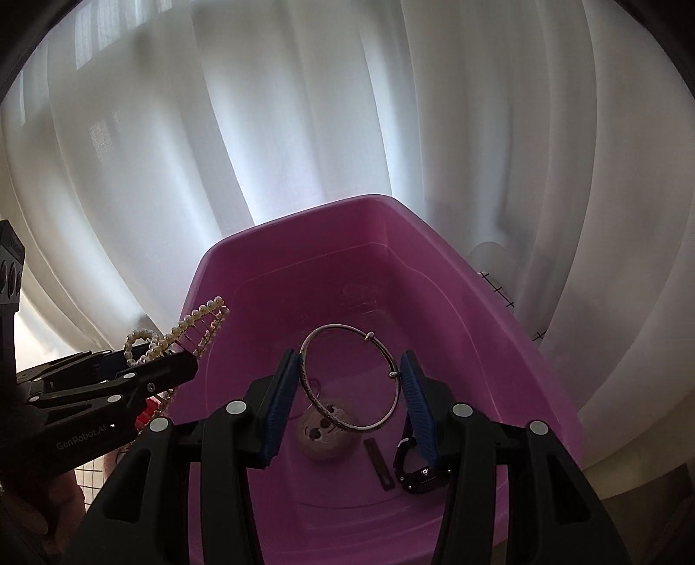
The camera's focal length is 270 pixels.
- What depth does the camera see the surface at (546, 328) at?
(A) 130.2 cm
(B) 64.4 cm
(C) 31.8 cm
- (C) 31.8 cm
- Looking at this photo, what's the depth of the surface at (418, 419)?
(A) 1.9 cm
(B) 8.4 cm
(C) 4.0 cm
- (B) 8.4 cm
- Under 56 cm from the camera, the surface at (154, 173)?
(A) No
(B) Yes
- (B) Yes
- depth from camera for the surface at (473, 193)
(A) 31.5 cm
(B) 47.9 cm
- (A) 31.5 cm
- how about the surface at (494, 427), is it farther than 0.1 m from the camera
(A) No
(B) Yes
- (A) No
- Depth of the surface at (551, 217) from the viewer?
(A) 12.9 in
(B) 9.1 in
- (B) 9.1 in
